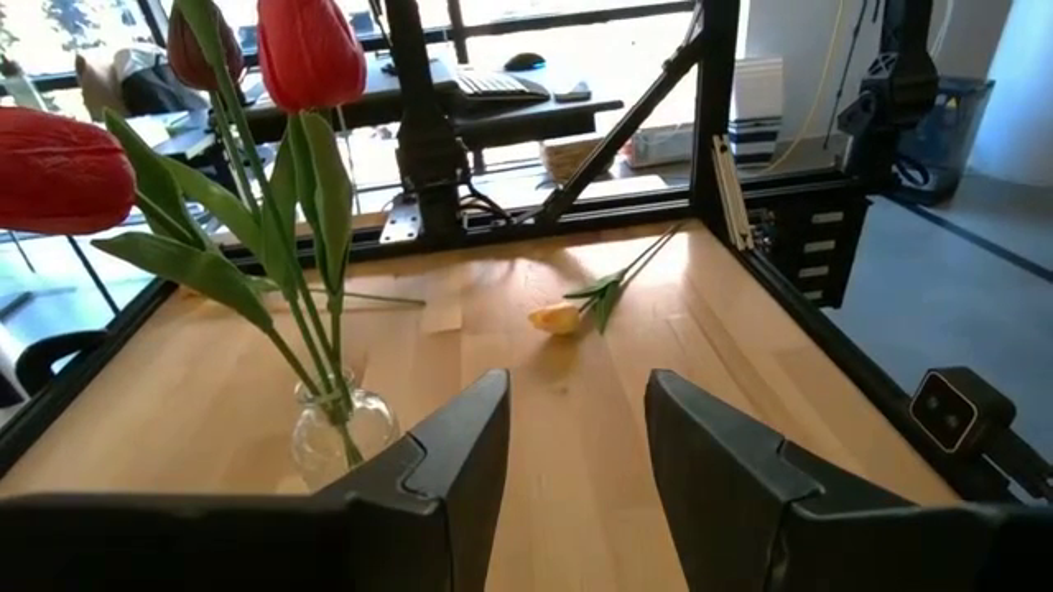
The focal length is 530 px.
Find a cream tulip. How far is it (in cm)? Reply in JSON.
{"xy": [560, 318], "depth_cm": 53.3}
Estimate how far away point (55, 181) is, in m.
0.147
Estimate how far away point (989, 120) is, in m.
2.830
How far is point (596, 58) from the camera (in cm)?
324.3
